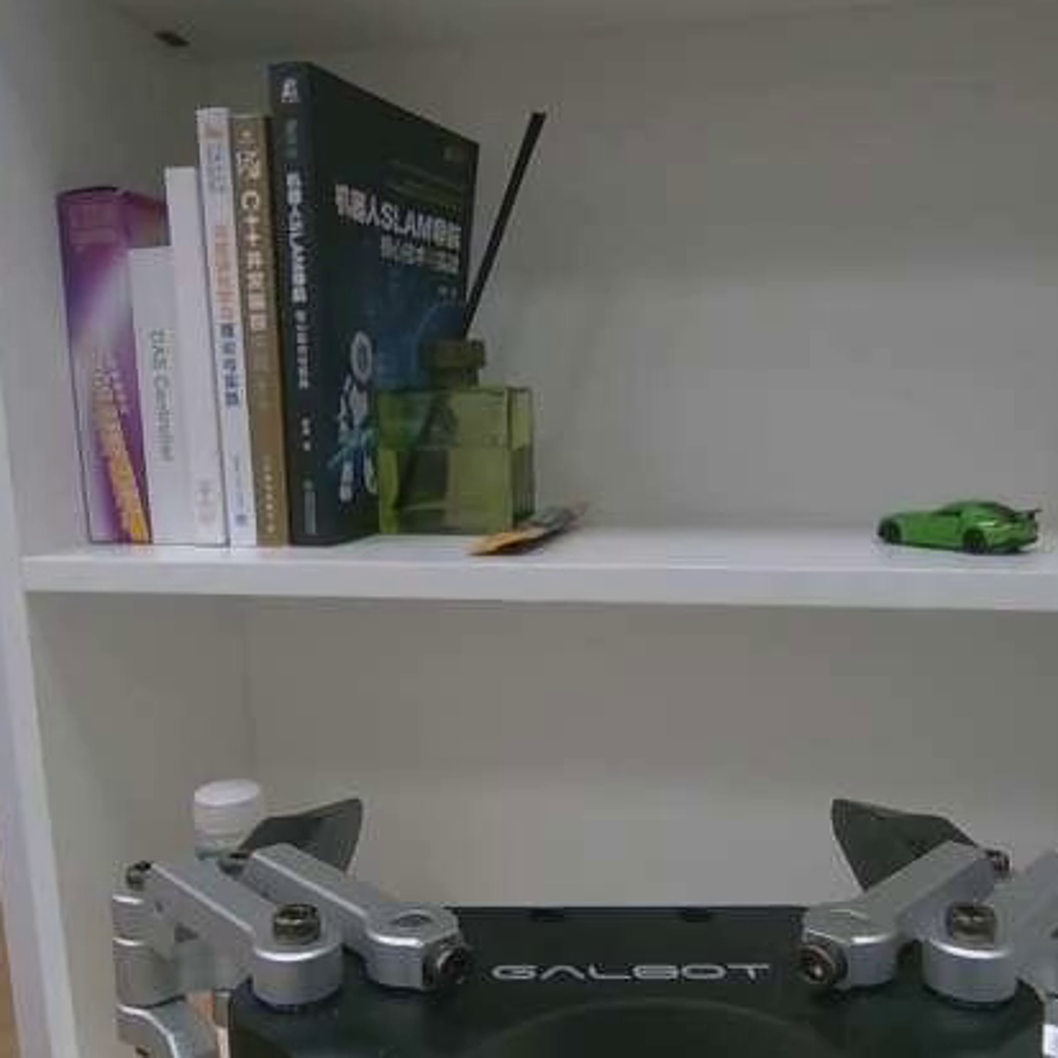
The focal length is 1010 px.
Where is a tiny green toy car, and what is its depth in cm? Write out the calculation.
Position in the image: (967, 523)
Opposite edges: (879, 526), (1036, 526)
Apparent size = 1036 - 879 = 157 px
Physical size ≈ 7.7 cm
Distance from the camera = focal length · physical size / apparent size = 1010 · 7.7 / 157 = 49.5 cm
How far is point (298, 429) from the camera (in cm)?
56.1
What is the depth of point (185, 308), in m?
0.564
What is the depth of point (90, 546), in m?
0.599
